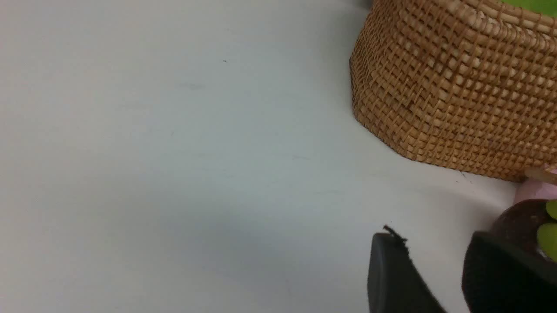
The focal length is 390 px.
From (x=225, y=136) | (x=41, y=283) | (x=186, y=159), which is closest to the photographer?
(x=41, y=283)

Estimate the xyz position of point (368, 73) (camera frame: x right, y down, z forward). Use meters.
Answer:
(0.073, -0.073, 0.326)

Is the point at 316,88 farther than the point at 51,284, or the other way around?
the point at 316,88

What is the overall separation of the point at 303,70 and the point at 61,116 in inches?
8.17

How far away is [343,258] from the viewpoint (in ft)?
0.769

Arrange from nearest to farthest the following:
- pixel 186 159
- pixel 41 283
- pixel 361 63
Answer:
1. pixel 41 283
2. pixel 186 159
3. pixel 361 63

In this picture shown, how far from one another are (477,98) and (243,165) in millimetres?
169

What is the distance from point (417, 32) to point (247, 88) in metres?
0.136

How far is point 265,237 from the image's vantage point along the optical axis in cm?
23.1

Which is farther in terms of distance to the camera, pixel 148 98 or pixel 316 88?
pixel 316 88

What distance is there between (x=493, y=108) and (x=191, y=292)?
236mm

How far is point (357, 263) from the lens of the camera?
0.234 metres

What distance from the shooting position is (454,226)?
277 mm

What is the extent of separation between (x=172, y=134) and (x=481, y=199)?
0.776ft

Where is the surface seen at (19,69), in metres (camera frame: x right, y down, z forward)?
(-0.183, -0.065, 0.276)

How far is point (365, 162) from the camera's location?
0.301 meters

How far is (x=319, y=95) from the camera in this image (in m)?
0.346

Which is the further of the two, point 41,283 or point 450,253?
point 450,253

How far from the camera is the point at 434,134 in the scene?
0.298 metres

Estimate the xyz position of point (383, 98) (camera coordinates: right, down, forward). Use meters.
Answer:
(0.081, -0.050, 0.310)

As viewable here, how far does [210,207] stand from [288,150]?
0.258ft

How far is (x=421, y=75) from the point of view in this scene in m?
0.281

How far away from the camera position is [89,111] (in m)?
0.265
